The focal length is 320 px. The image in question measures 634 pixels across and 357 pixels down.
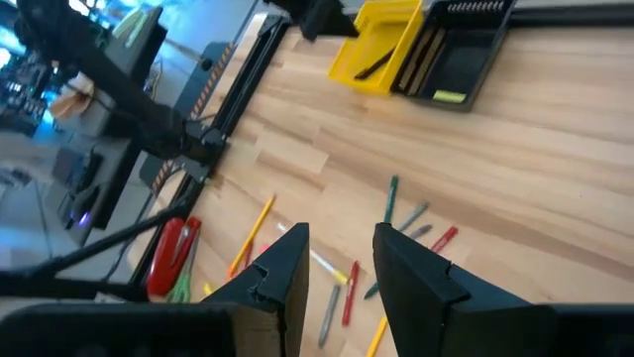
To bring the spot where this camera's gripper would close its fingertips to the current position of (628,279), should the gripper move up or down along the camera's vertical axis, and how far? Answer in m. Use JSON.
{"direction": "down", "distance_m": 0.070}

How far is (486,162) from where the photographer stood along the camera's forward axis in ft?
1.300

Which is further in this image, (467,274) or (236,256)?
(236,256)

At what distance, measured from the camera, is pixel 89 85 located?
1.046m

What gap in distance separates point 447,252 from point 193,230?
53.5cm

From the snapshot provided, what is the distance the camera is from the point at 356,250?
18.29 inches

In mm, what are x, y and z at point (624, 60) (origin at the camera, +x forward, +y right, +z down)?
(346, 337, -130)

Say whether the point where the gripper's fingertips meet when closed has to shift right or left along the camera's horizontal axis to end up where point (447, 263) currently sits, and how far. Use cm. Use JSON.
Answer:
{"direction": "right", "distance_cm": 2.1}

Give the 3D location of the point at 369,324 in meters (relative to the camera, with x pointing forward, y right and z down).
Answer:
(0.415, 0.071, 0.186)

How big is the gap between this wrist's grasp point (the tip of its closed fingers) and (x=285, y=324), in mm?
50

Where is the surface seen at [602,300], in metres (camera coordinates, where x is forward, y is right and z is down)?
(0.293, 0.266, 0.110)

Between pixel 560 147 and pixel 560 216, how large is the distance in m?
0.080

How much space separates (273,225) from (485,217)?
0.345 metres

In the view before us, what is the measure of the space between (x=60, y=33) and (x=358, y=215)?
1.624 ft

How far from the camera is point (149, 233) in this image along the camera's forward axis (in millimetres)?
824

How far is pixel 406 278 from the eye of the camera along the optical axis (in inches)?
3.07

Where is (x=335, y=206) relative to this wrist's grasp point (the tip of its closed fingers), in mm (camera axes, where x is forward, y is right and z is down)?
(404, 23, 22)

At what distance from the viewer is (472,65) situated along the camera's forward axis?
1.478 ft

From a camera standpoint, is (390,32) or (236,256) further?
(236,256)

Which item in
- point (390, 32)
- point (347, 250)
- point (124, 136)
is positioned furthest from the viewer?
point (124, 136)

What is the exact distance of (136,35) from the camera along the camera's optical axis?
1.001 metres

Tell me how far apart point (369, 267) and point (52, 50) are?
54.5cm

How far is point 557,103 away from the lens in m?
0.371

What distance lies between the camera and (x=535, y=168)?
362 millimetres

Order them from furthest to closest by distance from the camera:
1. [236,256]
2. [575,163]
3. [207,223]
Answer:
[207,223]
[236,256]
[575,163]

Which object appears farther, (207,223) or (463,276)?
(207,223)

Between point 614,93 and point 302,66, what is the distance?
0.517m
